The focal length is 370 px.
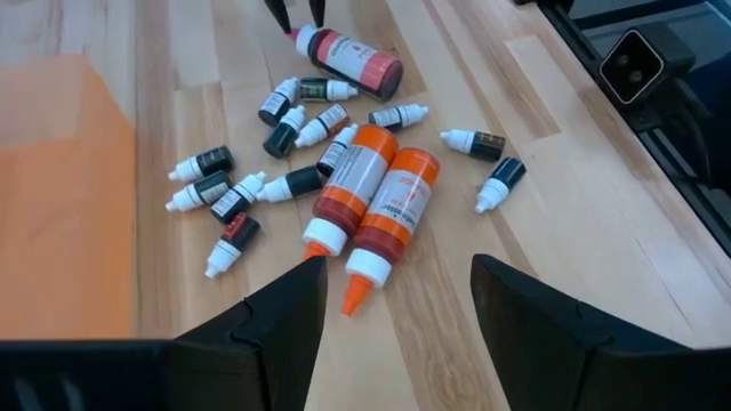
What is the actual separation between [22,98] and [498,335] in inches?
17.45

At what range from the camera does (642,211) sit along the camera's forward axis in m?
0.268

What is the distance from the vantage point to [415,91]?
12.82 inches

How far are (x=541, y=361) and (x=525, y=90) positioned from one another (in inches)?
11.93

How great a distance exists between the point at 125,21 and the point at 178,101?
0.141m

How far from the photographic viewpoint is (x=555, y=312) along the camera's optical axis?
0.069 metres

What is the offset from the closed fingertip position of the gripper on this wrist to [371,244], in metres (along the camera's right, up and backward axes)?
(-0.008, -0.003, -0.122)

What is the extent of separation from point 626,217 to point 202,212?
0.314 m

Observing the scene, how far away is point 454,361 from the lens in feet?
0.751

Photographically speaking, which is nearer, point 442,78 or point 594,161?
point 594,161

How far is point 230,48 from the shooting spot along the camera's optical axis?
0.360 metres

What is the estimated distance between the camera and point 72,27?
38.3cm

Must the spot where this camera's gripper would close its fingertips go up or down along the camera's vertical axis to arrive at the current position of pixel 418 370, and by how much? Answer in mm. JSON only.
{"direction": "down", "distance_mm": 80}

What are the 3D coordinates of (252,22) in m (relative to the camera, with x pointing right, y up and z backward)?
(-0.118, 0.192, -0.376)

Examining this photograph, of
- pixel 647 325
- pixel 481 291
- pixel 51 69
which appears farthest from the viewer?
pixel 51 69

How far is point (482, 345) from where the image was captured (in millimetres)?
232

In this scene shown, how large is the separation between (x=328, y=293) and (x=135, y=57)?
309 millimetres

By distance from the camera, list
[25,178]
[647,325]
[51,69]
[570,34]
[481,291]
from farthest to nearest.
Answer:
[570,34] > [25,178] > [51,69] > [647,325] > [481,291]

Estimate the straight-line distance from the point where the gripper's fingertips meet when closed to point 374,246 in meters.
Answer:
0.121

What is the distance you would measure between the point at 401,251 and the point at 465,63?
0.203 metres

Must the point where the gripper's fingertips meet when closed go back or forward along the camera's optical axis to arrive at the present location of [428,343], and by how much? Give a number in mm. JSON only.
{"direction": "forward", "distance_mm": 125}

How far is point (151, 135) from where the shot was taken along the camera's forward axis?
31.6 centimetres

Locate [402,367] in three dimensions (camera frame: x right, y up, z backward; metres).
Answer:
(0.021, -0.098, -0.228)

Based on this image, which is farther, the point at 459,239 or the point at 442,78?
the point at 442,78

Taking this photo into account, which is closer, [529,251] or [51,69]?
[529,251]

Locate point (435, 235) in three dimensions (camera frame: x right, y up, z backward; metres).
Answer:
(0.049, -0.019, -0.266)

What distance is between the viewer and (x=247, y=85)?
0.338m
